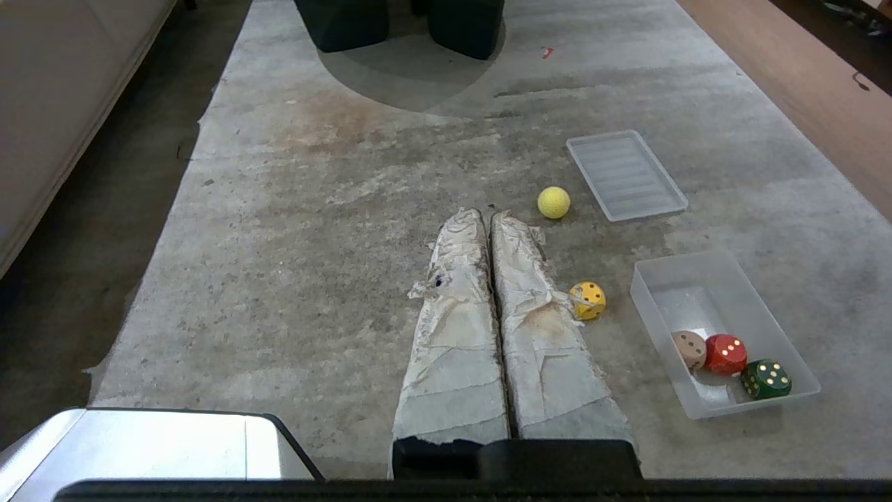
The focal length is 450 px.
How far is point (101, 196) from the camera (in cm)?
106.7
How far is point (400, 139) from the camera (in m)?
1.140
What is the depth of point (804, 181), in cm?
99.4
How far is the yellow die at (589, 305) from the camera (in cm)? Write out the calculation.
Physical size ≈ 6.8 cm
Edge pixels: (584, 281), (593, 319)
Size in the image = √((593 - 584)² + (319 - 281)²) = 39 px
Depth = focal length × physical size / size in the image = 450 × 6.8 / 39 = 78.5 cm
